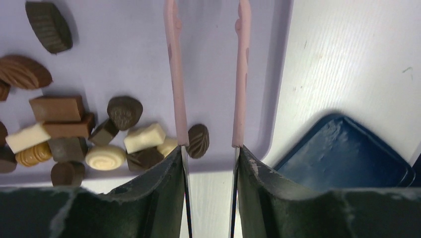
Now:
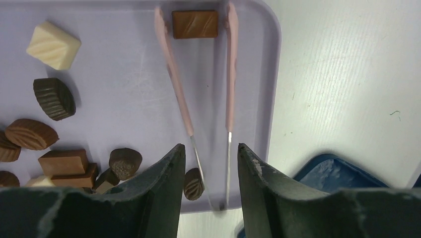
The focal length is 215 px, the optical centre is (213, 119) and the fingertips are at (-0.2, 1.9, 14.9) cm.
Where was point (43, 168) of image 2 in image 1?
[34, 112]
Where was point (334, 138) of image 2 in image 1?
[344, 96]
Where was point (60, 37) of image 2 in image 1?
out of view
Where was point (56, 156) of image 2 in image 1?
[49, 99]
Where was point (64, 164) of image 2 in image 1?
[58, 109]
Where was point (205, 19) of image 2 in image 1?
out of view
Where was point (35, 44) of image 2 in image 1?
out of view
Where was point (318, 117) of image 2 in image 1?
[329, 70]
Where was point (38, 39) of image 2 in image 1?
out of view
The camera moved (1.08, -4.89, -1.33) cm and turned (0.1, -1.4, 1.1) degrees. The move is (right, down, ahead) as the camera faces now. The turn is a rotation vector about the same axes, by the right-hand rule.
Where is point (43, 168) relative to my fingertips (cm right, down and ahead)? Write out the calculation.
Match in image 1: (34, 112)
Lens distortion: small
Without the rotation = (34, 112) rotated by (-0.1, 1.4, -1.1) degrees = (43, 116)
Shift in y = 116 − 168 = -52 px
Pixels from centre = 116 − 119 = -3 px
Depth = (focal length × move down − pixels from centre × move ahead) / shift = (215 × (-4.89) − (-3) × (-1.33)) / (-52) = (-1051.35 − 3.99) / (-52) = -1055.34 / (-52) = 20.3 cm
Right of the camera ≈ -16.3 cm
Down from the camera ≈ 4.7 cm
From the fingertips = (right, down, depth) − fingertips = (-16.3, 4.7, 20.3) − (-0.2, 1.9, 14.9) = (-16.1, 2.8, 5.4) cm
Between the fingers? no
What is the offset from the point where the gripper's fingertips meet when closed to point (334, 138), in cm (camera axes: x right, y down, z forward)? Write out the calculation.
Match in image 1: (344, 96)
Lens distortion: small
Without the rotation = (344, 96) rotated by (-0.1, 1.4, -1.1) degrees = (351, 93)
Shift in y = 93 − 138 = -45 px
Pixels from centre = 93 − 119 = -26 px
Depth = (focal length × move down − pixels from centre × move ahead) / shift = (215 × (-4.89) − (-26) × (-1.33)) / (-45) = (-1051.35 − 34.58) / (-45) = -1085.93 / (-45) = 24.1 cm
Right of the camera = (x − centre x) × depth / focal length = (334 − 213) × 24.1 / 215 = 13.6 cm
Down from the camera = (y − centre y) × depth / focal length = (138 − 119) × 24.1 / 215 = 2.1 cm
From the fingertips = (right, down, depth) − fingertips = (13.6, 2.1, 24.1) − (-0.2, 1.9, 14.9) = (13.8, 0.2, 9.2) cm
Between the fingers? no
